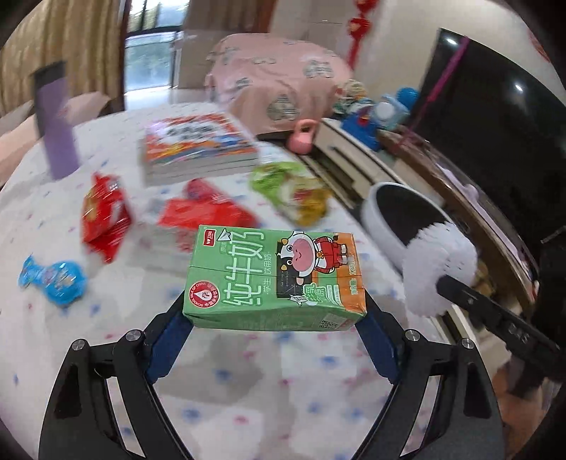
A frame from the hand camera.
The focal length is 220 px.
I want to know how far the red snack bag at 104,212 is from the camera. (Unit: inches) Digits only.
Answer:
5.9
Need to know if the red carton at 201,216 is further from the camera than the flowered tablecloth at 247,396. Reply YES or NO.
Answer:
YES
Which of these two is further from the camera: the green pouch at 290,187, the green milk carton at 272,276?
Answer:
green pouch
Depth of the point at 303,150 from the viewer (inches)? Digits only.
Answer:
56.7
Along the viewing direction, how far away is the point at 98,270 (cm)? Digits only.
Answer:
15.7
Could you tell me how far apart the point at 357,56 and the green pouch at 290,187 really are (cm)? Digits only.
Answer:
158.9
